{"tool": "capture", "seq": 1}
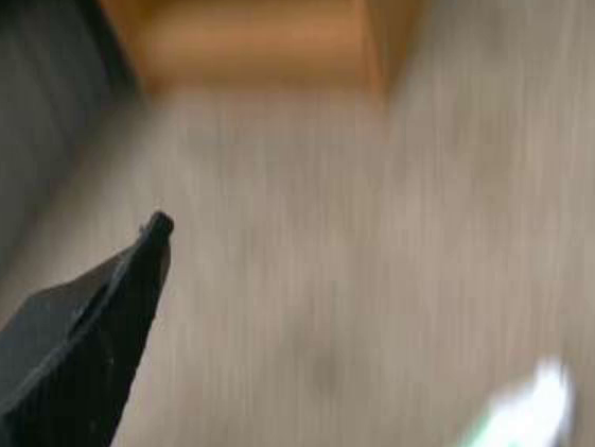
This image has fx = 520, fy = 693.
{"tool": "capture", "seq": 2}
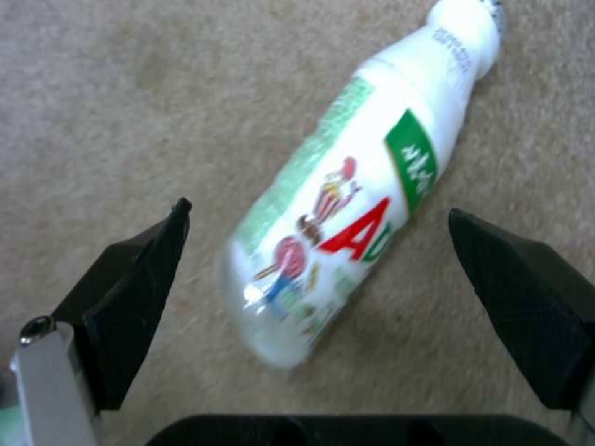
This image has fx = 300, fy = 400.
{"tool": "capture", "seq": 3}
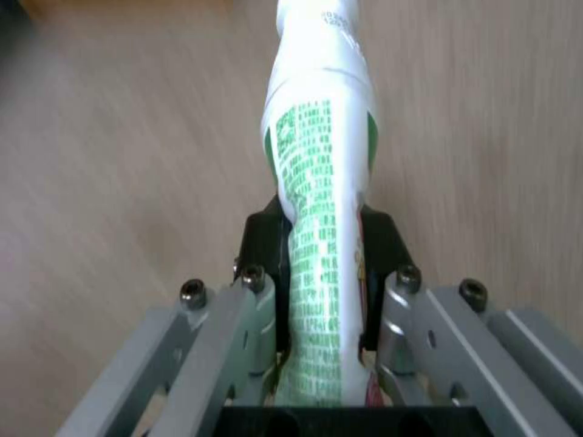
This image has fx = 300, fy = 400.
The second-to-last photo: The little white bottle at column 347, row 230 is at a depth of 112 millimeters.
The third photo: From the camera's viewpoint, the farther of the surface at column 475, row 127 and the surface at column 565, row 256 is the surface at column 475, row 127.
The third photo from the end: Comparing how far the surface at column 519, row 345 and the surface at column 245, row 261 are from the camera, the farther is the surface at column 245, row 261.
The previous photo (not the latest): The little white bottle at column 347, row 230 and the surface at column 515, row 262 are 52 millimeters apart.
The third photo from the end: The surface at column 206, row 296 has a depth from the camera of 487 millimeters.
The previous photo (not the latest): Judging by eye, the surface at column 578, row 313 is 70 millimeters from the camera.
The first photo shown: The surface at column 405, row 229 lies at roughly 438 millimeters from the camera.
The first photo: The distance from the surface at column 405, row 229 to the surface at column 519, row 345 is 126 millimeters.
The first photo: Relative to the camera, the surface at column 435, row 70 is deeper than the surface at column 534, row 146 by 95 millimeters.
